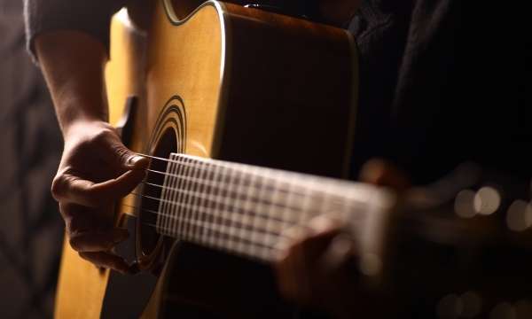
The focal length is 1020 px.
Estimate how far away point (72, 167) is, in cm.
80.0
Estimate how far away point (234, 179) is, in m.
0.606
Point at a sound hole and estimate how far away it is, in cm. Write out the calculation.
Position in the image: (154, 193)
Opposite edges: (142, 256), (167, 128)
Span in pixels = sqrt((167 - 142)**2 + (256 - 128)**2) = 130 px
Physical span ~ 9.8 cm
Distance = focal length * physical span / span in pixels = 1020 * 9.8 / 130 = 76.9 cm
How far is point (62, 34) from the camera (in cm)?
91.8
